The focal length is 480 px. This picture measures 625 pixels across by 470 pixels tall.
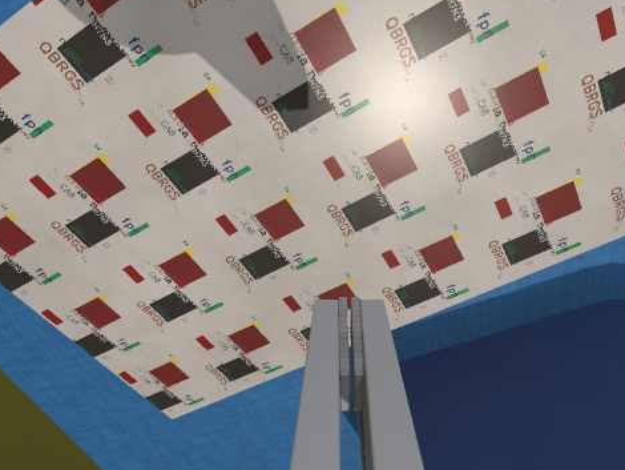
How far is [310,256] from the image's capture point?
0.233 meters

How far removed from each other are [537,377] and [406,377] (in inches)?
2.65

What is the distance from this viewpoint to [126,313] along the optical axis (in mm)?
254

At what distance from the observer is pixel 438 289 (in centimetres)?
24.5

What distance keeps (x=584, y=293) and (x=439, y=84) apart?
0.141m

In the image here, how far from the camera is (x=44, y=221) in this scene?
0.222 metres

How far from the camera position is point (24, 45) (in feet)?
0.588

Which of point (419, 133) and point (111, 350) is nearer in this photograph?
point (419, 133)

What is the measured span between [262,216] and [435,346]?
0.126 m

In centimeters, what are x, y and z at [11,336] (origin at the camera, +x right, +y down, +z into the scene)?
(-16.3, 5.5, 26.4)

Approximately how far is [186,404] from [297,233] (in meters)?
0.144

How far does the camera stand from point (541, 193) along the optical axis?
214 millimetres

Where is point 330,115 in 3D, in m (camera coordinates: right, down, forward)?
(0.007, -0.048, 0.194)

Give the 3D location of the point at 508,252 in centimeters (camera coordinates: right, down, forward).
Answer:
(9.5, 0.8, 23.2)

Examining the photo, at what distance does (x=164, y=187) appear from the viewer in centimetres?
21.2

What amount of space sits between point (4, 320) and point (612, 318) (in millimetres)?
313

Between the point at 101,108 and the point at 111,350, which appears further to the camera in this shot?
the point at 111,350

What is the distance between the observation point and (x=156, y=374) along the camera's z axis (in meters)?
0.282

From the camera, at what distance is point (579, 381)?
0.730 ft
